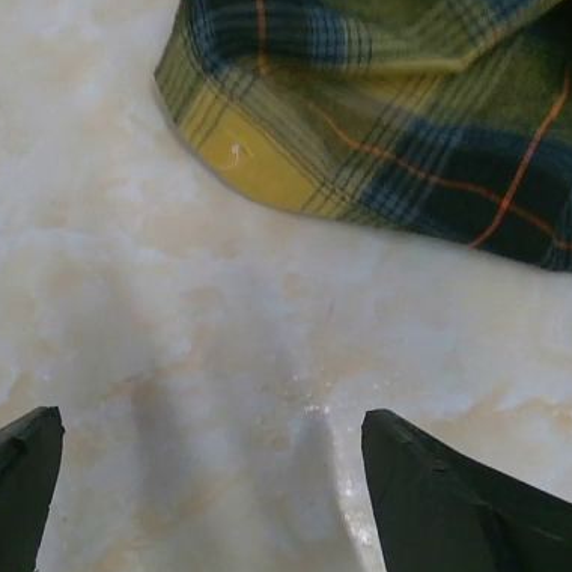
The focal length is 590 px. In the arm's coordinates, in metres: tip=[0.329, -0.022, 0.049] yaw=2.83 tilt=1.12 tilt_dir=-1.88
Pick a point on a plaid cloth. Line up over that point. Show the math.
Plaid cloth: pixel (514, 121)
Going straight down, the gripper lands at: (213, 443)
Offset right in the picture: about 0.094 m
Offset up in the picture: about 0.100 m
Picture right, in the arm's axes = (cos(yaw), sin(yaw)) = (cos(2.83), sin(2.83)) = (-0.952, 0.307)
Picture up, in the arm's axes = (-sin(yaw), cos(yaw)) = (-0.307, -0.952)
Move = offset right * picture right + offset up * picture up = 0.094 * (-0.952, 0.307) + 0.100 * (-0.307, -0.952) = (-0.120, -0.066) m
Goal = tip + move = (0.329, -0.022) + (-0.120, -0.066) = (0.209, -0.088) m
Length of the move = sqrt((-0.120)^2 + (-0.066)^2) = 0.137 m
Lined up already (within 0.02 m)? 0.137 >= 0.02, so no
